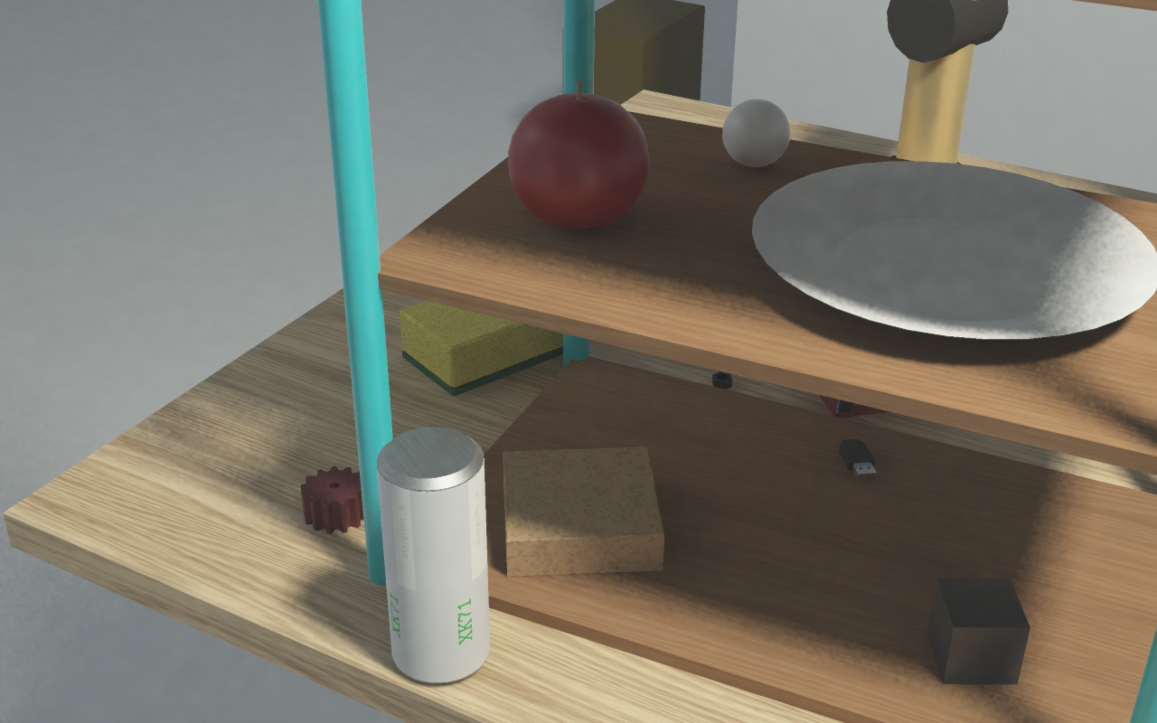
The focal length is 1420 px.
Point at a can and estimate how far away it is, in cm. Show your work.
Pixel: (435, 553)
Edge pixels: (429, 427), (437, 683)
Apparent span = √((437 - 429)² + (683 - 427)²) = 256 px
True span ≈ 13.9 cm
Depth = focal length · true span / apparent span = 1420 · 13.9 / 256 = 77.1 cm
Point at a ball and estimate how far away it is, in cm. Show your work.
Pixel: (756, 133)
Edge pixels: (726, 148), (786, 117)
Apparent span = √((786 - 726)² + (148 - 117)²) = 68 px
True span ≈ 3.9 cm
Depth = focal length · true span / apparent span = 1420 · 3.9 / 68 = 81.4 cm
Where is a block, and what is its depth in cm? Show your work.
Pixel: (977, 631)
Edge pixels: (978, 578), (978, 683)
Apparent span = 683 - 578 = 105 px
True span ≈ 5.4 cm
Depth = focal length · true span / apparent span = 1420 · 5.4 / 105 = 73.0 cm
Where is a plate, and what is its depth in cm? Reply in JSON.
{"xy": [955, 249], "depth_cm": 74.2}
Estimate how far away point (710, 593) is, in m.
0.804
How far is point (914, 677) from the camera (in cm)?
74.8
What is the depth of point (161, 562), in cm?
83.8
